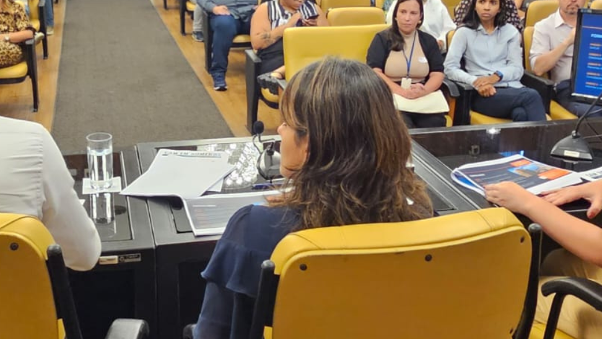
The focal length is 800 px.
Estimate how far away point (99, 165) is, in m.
2.268
